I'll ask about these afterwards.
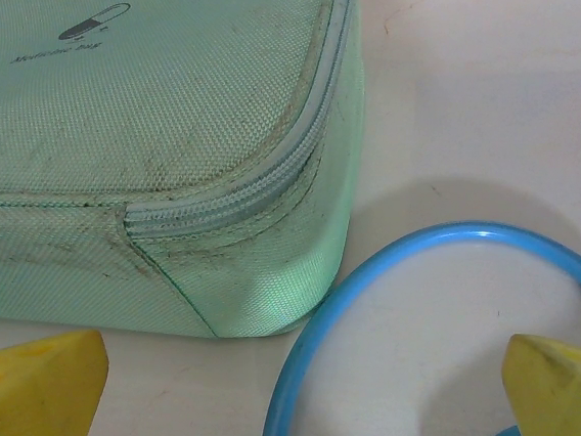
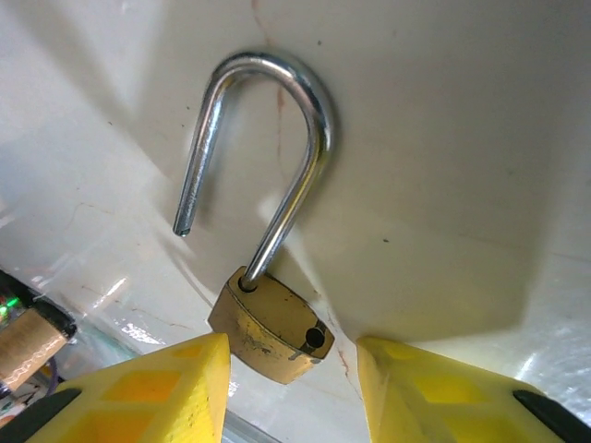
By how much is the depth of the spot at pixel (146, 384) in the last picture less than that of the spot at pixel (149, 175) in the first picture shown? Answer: 1.7 inches
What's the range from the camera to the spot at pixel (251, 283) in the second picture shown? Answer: 3.4 inches
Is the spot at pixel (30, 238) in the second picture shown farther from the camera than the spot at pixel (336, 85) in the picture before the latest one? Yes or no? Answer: yes
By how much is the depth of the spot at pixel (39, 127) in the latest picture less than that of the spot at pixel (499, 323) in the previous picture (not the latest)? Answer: 1.9 inches
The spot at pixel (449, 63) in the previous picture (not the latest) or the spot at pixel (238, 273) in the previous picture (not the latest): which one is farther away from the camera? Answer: the spot at pixel (449, 63) in the previous picture (not the latest)
